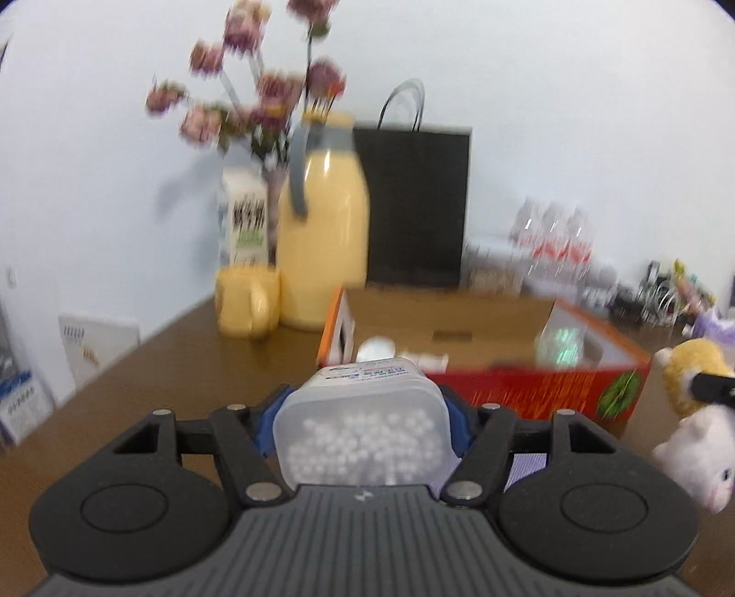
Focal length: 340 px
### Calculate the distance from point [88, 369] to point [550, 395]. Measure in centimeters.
129.3 centimeters.

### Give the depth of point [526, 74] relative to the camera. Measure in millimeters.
574 millimeters.

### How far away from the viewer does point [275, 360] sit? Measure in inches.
15.7 inches.

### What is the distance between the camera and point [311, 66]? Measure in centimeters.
44.8 centimeters.

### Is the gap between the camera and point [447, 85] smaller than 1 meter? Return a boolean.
True

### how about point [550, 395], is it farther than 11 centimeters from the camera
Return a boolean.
True

